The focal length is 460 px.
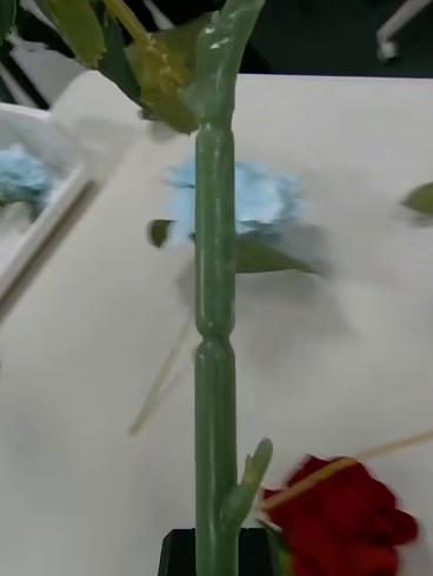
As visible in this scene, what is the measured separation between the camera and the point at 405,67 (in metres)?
1.544

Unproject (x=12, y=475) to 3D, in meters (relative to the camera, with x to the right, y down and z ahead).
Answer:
(-0.233, 0.214, 0.511)

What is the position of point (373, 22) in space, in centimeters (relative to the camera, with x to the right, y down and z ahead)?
(57.8, -97.6, 175.0)

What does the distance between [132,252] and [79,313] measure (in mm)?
104

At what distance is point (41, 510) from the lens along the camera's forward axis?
1.501 ft

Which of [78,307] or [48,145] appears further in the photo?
[48,145]

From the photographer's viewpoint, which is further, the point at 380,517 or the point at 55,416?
the point at 55,416

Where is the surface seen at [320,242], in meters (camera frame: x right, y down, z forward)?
(0.096, -0.041, 0.431)

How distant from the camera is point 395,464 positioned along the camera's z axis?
0.987 feet

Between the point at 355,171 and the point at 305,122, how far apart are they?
11.3cm

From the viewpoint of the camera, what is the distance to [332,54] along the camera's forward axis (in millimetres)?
1797

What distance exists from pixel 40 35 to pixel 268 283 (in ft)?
3.200

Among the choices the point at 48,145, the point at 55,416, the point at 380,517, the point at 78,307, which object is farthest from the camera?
the point at 48,145

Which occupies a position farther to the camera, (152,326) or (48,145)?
(48,145)

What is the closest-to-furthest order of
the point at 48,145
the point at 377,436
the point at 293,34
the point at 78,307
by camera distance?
the point at 377,436 < the point at 78,307 < the point at 48,145 < the point at 293,34

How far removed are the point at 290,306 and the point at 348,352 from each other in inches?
2.92

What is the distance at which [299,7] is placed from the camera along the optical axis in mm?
2097

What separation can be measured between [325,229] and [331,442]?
0.198m

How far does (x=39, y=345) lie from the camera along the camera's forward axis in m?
0.610

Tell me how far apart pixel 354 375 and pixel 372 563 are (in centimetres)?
13.7

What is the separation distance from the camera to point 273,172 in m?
0.517

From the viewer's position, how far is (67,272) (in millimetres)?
662

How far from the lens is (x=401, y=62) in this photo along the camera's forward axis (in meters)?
1.563
